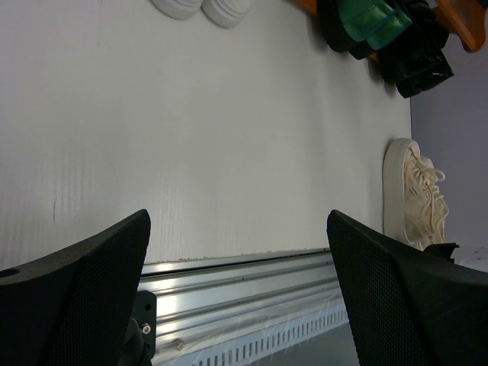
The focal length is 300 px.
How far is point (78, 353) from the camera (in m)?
0.084
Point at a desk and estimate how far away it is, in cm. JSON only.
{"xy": [191, 114], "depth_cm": 36.7}
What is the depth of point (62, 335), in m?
0.076
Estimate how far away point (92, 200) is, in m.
0.289
